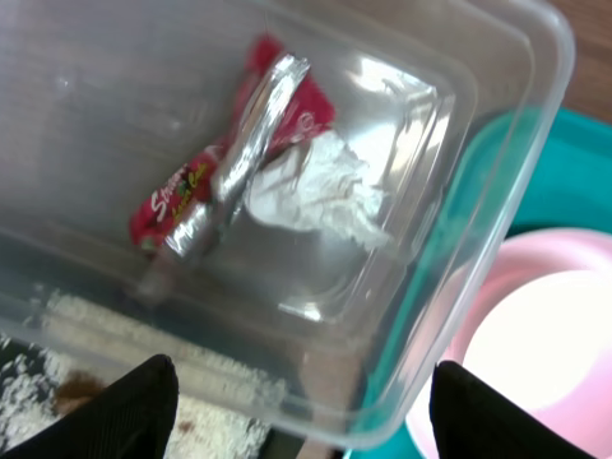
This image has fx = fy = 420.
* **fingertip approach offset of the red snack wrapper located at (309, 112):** 0.143 m.
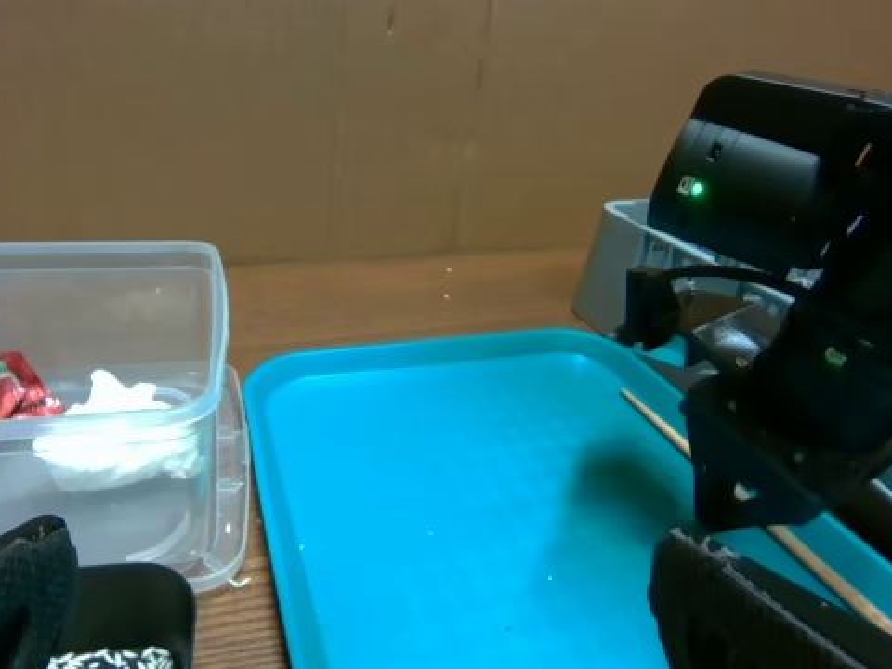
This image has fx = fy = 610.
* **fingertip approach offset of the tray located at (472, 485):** 0.210 m.
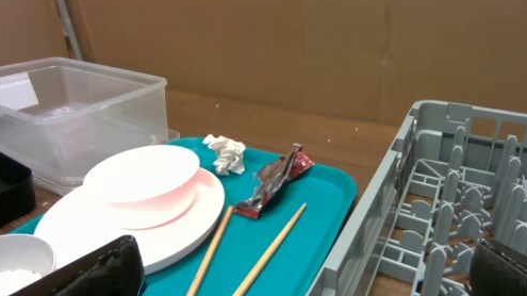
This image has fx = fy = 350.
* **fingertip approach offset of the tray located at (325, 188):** 0.298 m.
